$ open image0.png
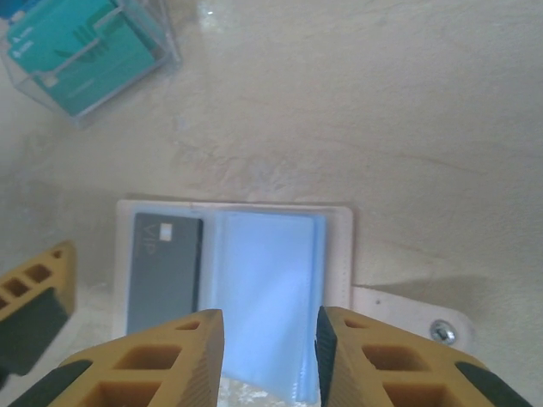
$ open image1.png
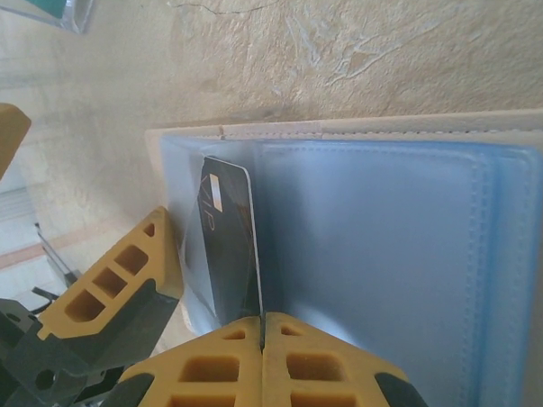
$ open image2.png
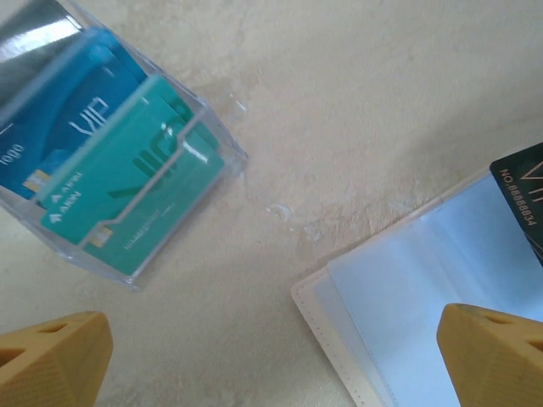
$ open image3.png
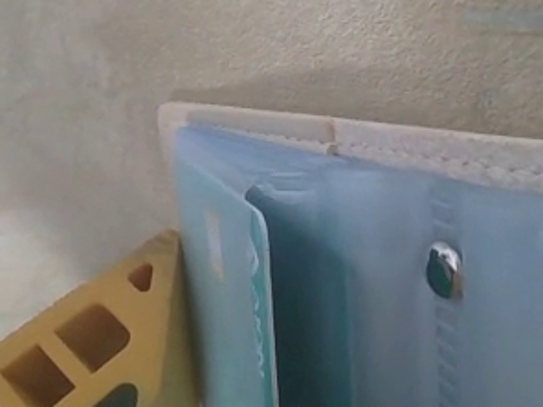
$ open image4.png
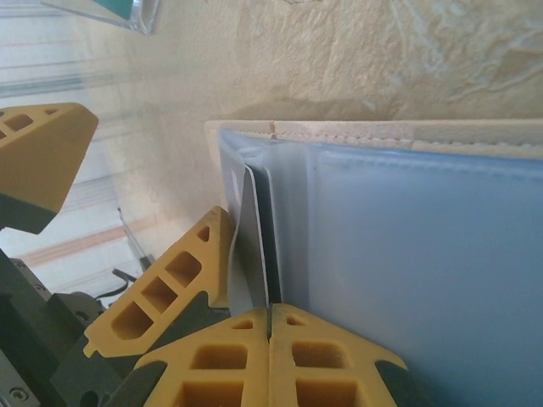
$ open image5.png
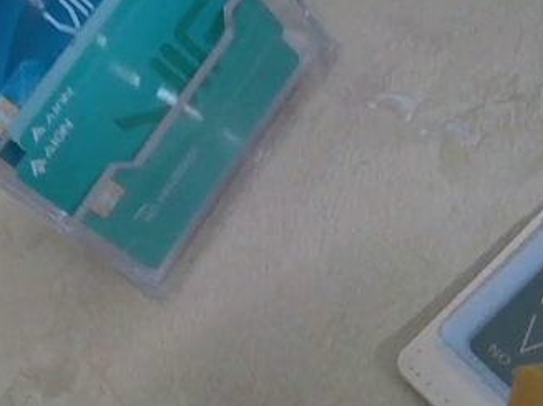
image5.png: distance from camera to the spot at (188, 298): 20.8 cm
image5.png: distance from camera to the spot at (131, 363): 20.5 cm
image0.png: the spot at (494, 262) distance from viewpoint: 15.3 cm
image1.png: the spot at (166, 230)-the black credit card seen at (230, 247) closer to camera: the black credit card seen at (230, 247)
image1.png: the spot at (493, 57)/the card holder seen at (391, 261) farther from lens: the card holder seen at (391, 261)
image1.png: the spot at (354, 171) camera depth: 8.3 cm
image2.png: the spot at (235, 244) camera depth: 19.4 cm
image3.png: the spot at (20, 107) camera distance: 21.8 cm
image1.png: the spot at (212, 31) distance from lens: 11.1 cm
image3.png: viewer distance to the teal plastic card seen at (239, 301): 11.7 cm
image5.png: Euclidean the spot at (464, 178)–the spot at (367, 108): 3.7 cm
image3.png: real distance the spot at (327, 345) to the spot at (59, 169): 11.7 cm
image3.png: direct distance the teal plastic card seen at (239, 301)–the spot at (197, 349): 2.4 cm
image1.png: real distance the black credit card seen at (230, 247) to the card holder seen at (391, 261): 5.2 cm
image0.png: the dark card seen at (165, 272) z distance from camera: 21.8 cm
